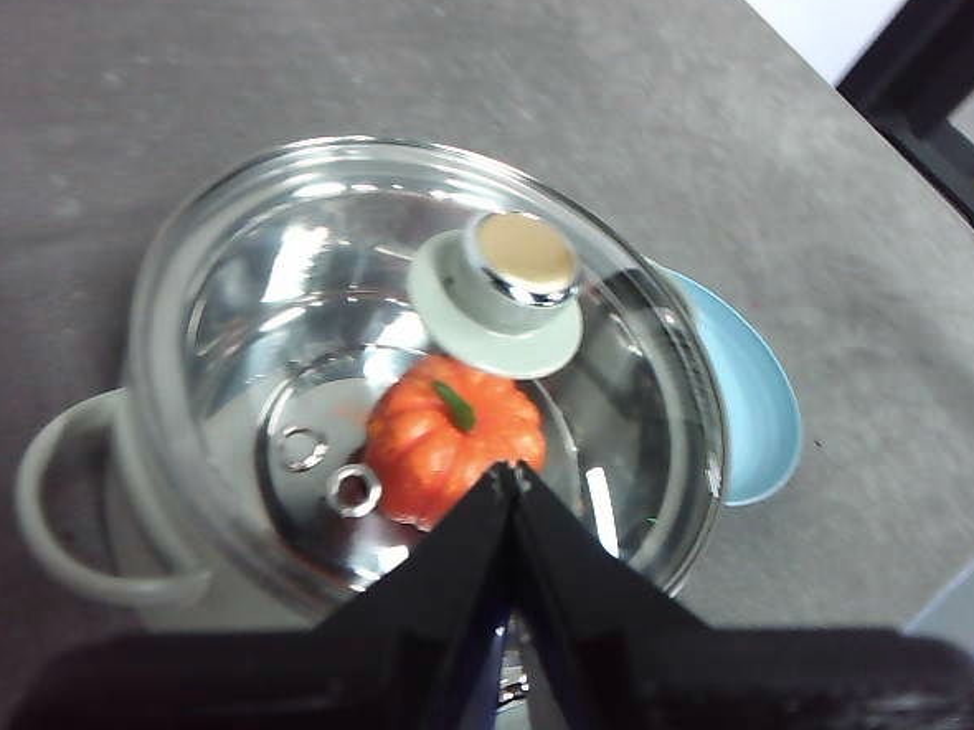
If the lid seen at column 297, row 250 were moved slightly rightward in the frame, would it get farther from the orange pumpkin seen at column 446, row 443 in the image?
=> no
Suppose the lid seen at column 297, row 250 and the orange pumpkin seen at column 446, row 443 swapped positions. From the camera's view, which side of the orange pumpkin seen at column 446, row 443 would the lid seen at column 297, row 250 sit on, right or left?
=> right
